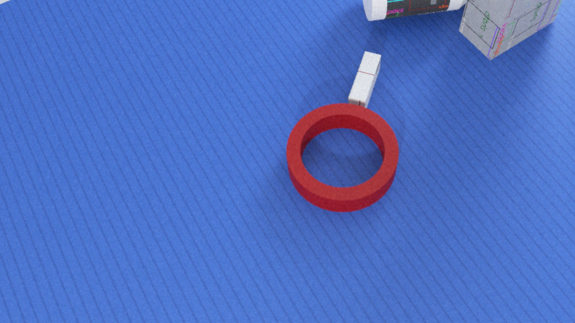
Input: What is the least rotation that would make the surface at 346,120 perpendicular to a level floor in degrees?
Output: Roughly 0°.
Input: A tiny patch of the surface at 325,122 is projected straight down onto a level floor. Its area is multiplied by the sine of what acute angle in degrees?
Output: Roughly 0°.
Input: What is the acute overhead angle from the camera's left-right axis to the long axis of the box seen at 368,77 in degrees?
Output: Roughly 71°.
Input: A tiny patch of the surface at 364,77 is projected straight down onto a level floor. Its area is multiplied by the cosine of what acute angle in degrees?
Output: Roughly 0°.
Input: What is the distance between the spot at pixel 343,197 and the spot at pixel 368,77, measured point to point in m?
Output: Roughly 0.13 m.
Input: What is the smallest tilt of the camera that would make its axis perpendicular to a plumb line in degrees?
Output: Roughly 61°.
